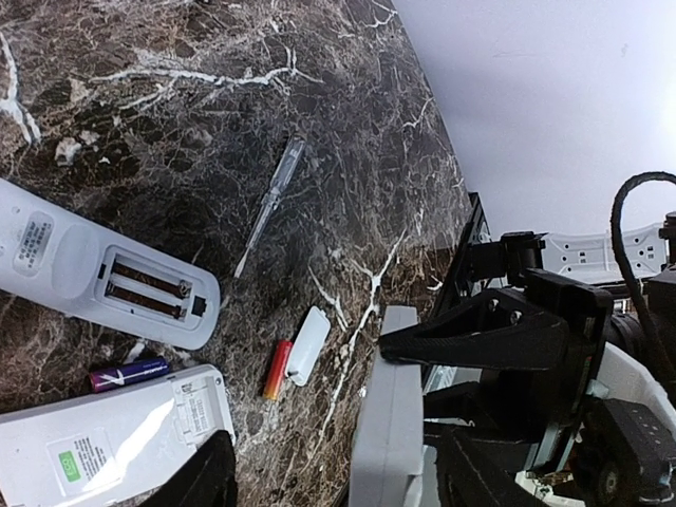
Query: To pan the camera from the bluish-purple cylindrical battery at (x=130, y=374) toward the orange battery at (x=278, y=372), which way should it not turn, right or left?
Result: Left.
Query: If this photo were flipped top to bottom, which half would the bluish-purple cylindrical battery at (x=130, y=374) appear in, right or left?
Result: Left.
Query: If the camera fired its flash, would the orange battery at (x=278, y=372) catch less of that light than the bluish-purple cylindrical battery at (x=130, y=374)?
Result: Yes.
